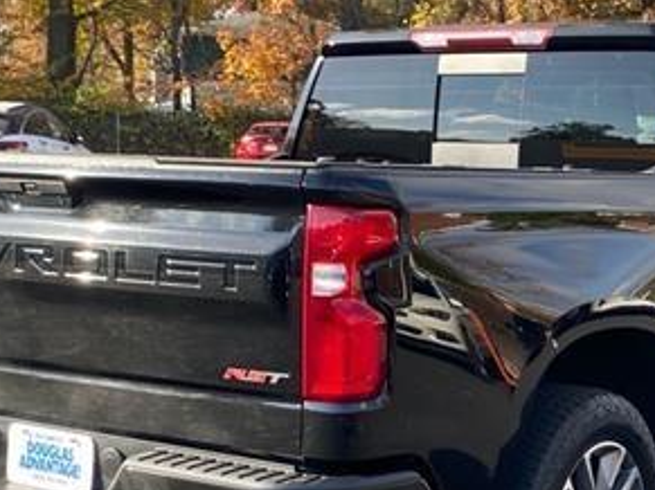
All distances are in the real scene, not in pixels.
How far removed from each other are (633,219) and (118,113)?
29.8 metres

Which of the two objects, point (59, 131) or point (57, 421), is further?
point (59, 131)

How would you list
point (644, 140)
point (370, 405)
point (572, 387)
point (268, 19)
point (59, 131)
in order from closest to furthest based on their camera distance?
1. point (370, 405)
2. point (572, 387)
3. point (644, 140)
4. point (59, 131)
5. point (268, 19)

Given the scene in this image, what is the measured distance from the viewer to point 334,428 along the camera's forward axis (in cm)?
310

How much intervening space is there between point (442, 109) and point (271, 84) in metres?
32.7

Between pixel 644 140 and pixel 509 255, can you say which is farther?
pixel 644 140

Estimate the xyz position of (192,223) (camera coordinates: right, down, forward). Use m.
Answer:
(-0.33, -0.05, 3.30)

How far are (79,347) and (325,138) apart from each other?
1.96m

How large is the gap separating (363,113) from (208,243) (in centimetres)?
201

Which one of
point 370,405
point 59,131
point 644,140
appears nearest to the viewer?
point 370,405

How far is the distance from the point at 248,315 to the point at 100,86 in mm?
48988

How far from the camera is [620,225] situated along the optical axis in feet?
12.6

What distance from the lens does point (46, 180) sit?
3536 millimetres

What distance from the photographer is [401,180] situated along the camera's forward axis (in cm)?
322

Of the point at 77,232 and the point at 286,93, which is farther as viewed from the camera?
the point at 286,93

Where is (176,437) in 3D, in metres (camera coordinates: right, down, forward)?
(-0.38, 0.49, 3.35)

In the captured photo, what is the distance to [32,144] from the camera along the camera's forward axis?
17140 millimetres

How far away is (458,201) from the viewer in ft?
11.0

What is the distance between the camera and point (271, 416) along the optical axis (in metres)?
3.19

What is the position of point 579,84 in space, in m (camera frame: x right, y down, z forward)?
(0.88, -0.56, 4.58)

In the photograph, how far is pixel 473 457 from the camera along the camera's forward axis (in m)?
3.34

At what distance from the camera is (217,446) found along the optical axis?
3280 millimetres

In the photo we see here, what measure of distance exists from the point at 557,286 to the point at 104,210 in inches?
48.2
